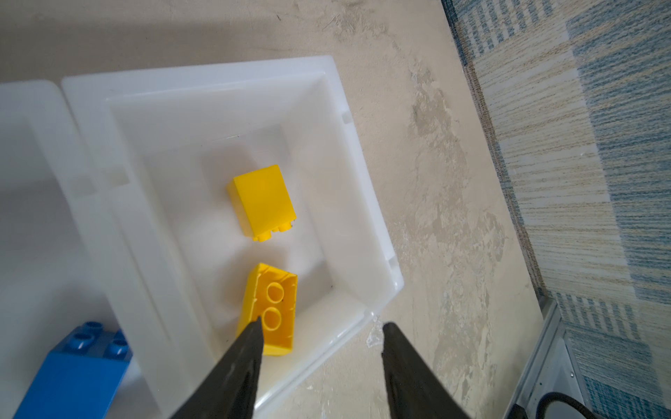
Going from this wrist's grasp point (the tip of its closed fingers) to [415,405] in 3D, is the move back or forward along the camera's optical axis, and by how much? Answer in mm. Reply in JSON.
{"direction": "back", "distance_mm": 31}

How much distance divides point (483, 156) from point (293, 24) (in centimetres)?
32.7

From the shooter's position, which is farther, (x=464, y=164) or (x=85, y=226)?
(x=464, y=164)

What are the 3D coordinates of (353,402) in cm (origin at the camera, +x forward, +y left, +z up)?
(21.9, -2.9, -17.4)

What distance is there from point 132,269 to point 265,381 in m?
0.103

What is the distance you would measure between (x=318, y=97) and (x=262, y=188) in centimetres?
6.5

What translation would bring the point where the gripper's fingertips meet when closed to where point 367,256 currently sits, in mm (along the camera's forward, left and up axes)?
(64, -31, 17)

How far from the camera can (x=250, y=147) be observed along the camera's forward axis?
0.185 metres

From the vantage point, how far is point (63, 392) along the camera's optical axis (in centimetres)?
10.5

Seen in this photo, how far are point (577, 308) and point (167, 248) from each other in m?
0.649

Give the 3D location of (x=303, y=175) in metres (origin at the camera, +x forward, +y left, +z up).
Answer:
(0.195, 0.016, 0.021)

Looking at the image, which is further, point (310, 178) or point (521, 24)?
point (521, 24)

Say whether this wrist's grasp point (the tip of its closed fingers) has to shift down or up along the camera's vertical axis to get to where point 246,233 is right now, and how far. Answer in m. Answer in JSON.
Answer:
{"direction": "up", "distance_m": 0.030}

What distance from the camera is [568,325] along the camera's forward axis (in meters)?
0.458

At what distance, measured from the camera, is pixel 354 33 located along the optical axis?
0.254m

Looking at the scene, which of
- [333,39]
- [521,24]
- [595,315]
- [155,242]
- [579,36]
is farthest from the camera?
[595,315]

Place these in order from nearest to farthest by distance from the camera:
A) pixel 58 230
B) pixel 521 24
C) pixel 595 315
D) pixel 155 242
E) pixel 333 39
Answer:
pixel 155 242
pixel 58 230
pixel 333 39
pixel 521 24
pixel 595 315

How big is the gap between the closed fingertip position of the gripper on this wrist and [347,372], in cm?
15.8

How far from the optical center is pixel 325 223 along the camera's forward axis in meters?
0.192

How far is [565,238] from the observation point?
1.307 ft

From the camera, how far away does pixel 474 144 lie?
1.165 feet

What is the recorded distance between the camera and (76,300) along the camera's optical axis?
5.19 inches

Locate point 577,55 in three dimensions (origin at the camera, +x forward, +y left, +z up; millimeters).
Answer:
(308, -334, 179)

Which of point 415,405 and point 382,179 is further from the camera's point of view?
point 382,179

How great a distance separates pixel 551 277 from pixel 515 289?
0.133 m

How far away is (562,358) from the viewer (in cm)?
44.5

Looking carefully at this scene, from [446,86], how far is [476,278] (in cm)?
25.6
